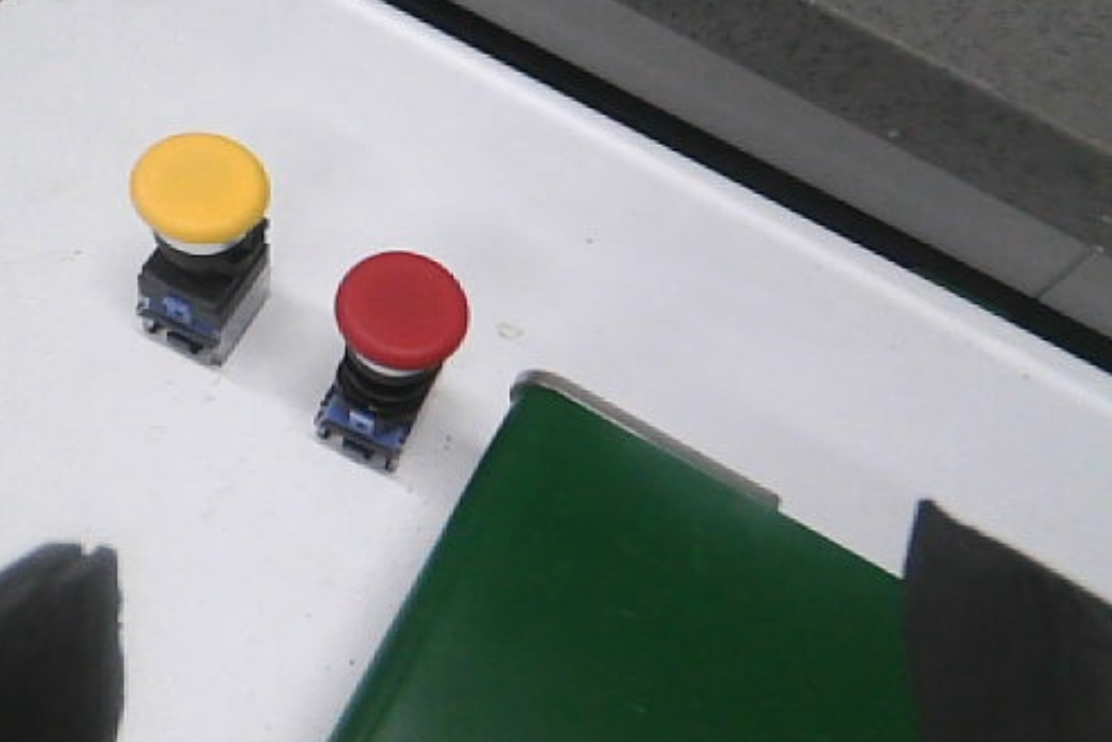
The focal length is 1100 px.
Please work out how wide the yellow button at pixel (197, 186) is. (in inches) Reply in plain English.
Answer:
Edge to edge, the yellow button at pixel (197, 186) spans 1.5in.
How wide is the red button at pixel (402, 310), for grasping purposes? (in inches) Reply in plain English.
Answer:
The red button at pixel (402, 310) is approximately 1.4in in width.
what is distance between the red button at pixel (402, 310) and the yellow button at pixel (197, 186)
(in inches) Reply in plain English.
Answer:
The yellow button at pixel (197, 186) lies at a distance from the red button at pixel (402, 310) of about 2.7in.
